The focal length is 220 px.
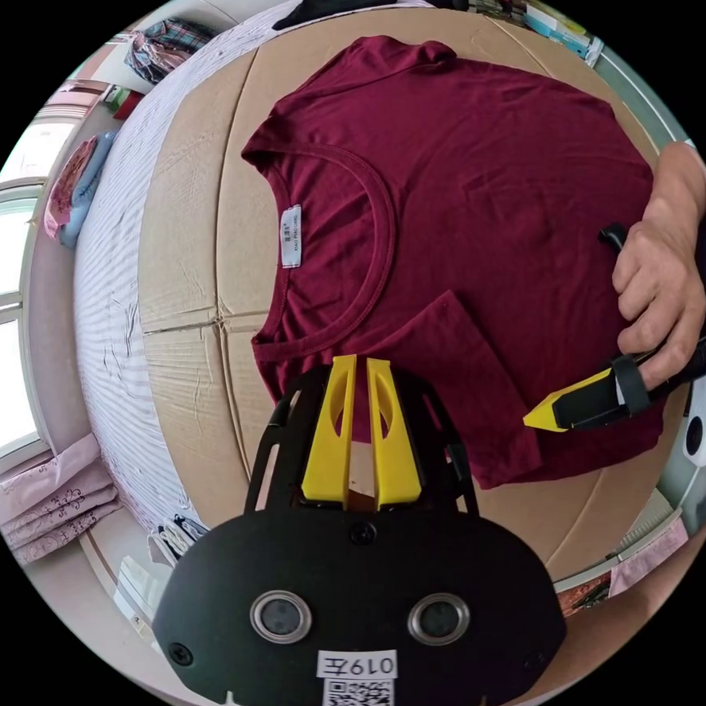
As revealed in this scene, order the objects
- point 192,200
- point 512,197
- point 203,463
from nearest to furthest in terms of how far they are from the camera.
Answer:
1. point 512,197
2. point 192,200
3. point 203,463

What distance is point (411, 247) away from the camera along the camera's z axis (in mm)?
228

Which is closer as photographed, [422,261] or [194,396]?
[422,261]

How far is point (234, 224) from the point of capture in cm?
29.7

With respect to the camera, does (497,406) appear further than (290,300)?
No

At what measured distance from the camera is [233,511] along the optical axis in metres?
0.432

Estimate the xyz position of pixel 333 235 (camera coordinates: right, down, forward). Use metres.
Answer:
(-0.023, -0.142, 0.252)

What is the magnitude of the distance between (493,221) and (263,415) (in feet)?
1.356

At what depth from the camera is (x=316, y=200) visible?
251 millimetres

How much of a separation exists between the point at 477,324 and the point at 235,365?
1.145ft

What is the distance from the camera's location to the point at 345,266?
0.833 ft

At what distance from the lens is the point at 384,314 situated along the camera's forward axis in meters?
0.251

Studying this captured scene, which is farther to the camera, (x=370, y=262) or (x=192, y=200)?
(x=192, y=200)

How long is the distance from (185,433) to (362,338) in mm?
487

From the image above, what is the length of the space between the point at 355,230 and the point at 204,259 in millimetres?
276

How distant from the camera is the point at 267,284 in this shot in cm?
29.6

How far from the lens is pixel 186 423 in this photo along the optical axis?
1.355ft

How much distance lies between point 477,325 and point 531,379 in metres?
0.095

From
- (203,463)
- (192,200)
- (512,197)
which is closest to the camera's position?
(512,197)

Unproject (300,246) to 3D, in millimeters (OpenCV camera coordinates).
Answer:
(-66, -135, 262)

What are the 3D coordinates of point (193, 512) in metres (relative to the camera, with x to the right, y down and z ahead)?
(-0.596, 0.582, 0.570)

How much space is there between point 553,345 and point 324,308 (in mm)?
283

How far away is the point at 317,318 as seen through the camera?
27.7 centimetres
